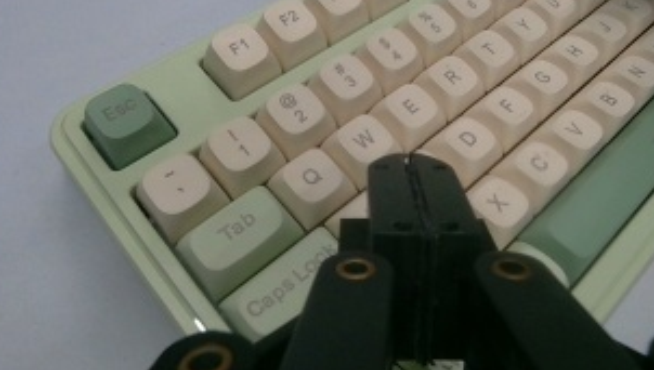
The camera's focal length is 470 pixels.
Input: distance the Esc key @ column 126, row 124 and the surface at column 380, row 293
Output: About 9.2 cm apart.
Input: From the camera, how far is the Esc key @ column 126, row 124?
Output: It's 12.6 cm away.
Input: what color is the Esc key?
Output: dark green
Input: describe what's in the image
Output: A black gripper is in front of a light green keyboard with cream and green keys, sitting on a plain pale surface.
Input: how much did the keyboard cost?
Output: Can't tell the price from the photo.
